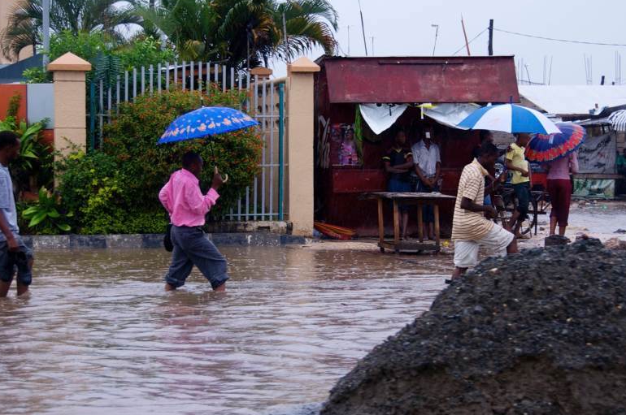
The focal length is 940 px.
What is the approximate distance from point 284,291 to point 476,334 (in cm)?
552

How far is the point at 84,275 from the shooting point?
1197cm

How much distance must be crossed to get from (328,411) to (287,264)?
7.91m

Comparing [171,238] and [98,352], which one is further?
[171,238]

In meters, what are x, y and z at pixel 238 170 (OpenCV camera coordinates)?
(-1.22, -0.61, 15.42)

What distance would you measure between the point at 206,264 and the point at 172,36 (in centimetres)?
1379

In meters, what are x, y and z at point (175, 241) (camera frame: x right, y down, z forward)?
(-1.48, 0.37, 10.17)

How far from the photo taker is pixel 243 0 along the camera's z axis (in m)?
22.2

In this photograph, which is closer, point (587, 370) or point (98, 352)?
point (587, 370)

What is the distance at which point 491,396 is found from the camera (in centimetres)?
490

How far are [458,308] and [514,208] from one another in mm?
11476

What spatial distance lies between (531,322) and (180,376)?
2.56 m

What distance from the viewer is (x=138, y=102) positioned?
15.4 metres

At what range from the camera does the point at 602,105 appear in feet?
124

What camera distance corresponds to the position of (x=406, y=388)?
512 cm

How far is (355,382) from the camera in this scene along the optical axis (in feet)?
17.6

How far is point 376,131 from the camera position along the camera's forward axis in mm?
16226

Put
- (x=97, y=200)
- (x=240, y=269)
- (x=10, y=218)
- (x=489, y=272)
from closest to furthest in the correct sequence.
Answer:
(x=489, y=272) → (x=10, y=218) → (x=240, y=269) → (x=97, y=200)

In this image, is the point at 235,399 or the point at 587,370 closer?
the point at 587,370

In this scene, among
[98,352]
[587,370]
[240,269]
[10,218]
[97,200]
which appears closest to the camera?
[587,370]

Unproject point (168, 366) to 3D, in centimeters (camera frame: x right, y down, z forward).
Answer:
(-104, 114, 680)

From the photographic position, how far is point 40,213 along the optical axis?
50.0 ft

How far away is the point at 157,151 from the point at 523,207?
6012 mm
